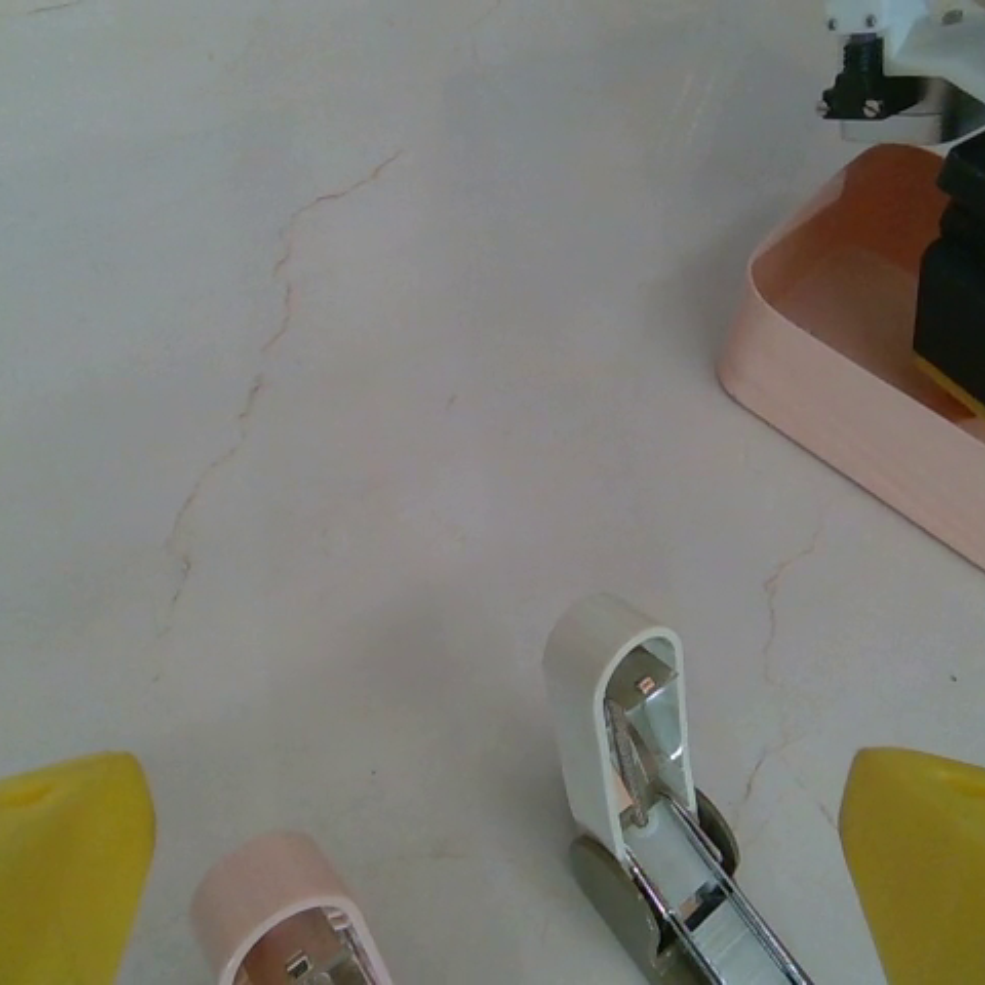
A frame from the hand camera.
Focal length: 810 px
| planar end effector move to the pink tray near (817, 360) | right: 9.4 cm / up: 0.5 cm |
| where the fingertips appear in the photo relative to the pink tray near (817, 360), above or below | below |
